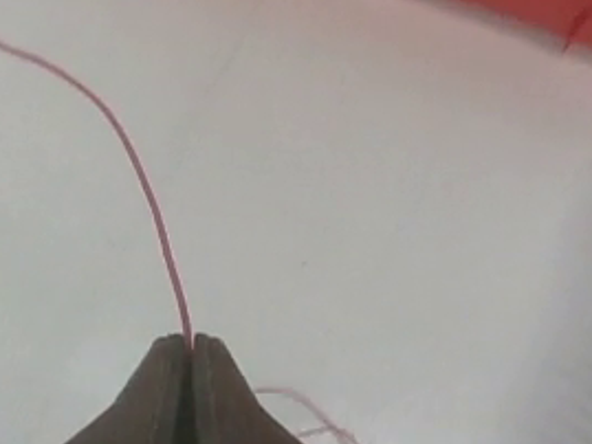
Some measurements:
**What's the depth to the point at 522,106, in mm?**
464

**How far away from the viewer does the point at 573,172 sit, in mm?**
457

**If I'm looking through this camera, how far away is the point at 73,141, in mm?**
448

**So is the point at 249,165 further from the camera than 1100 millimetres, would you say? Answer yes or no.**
no

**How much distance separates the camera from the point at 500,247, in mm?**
446

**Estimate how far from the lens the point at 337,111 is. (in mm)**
459

